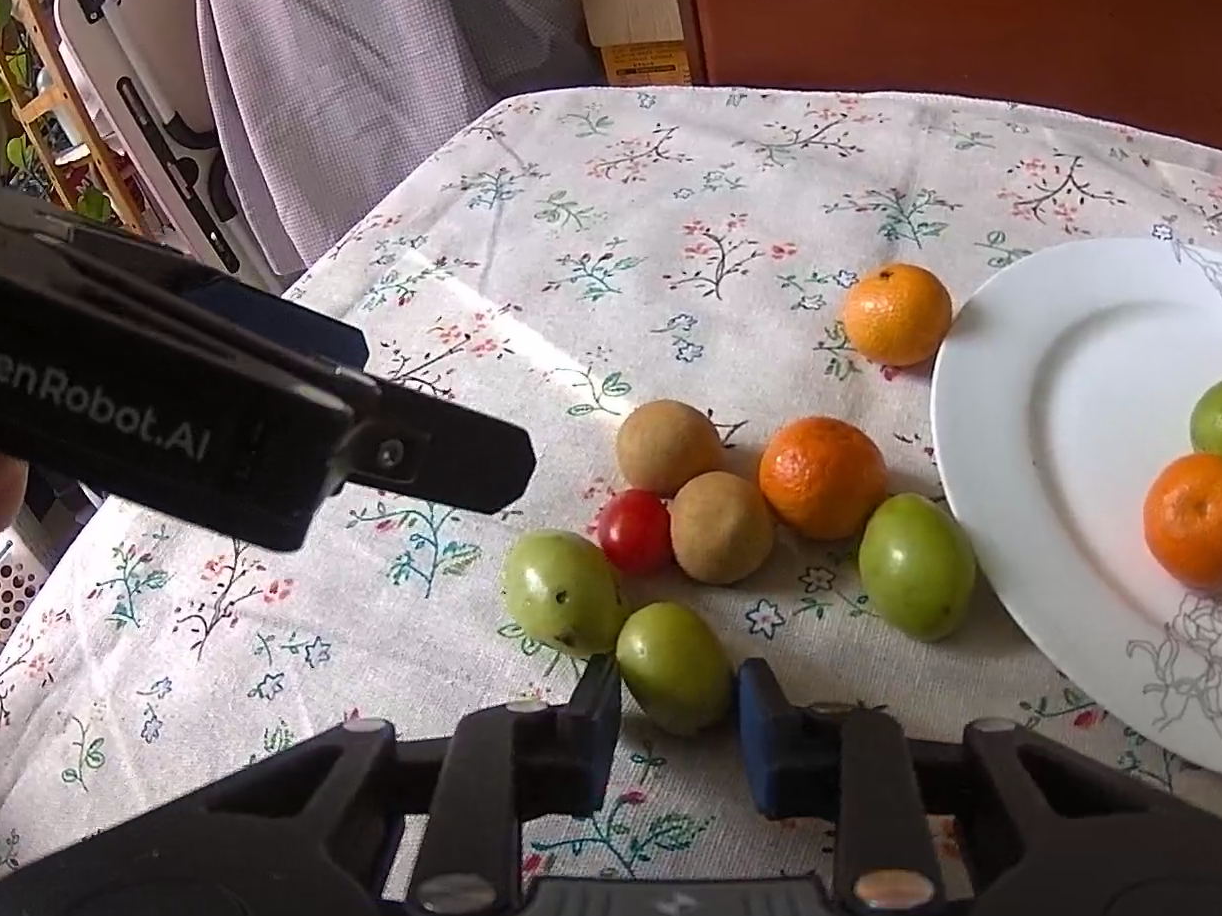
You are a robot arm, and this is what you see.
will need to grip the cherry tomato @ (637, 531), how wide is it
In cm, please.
1.9
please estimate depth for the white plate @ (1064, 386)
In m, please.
0.205
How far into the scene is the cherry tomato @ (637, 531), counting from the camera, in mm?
186
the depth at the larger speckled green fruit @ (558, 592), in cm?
16.9
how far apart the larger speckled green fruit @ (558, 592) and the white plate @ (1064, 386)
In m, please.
0.161
